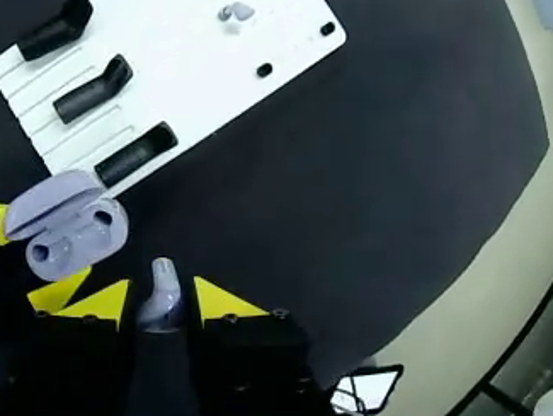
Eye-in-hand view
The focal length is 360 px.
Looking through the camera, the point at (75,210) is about 13.5 cm away.
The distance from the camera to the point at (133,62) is 25.7 cm.
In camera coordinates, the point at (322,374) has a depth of 39.3 cm.
